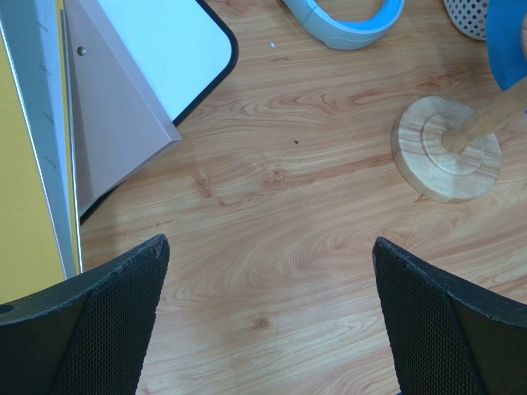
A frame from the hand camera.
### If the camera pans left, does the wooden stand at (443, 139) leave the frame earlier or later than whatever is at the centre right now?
Earlier.

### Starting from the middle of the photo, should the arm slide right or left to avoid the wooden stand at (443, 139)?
Left.

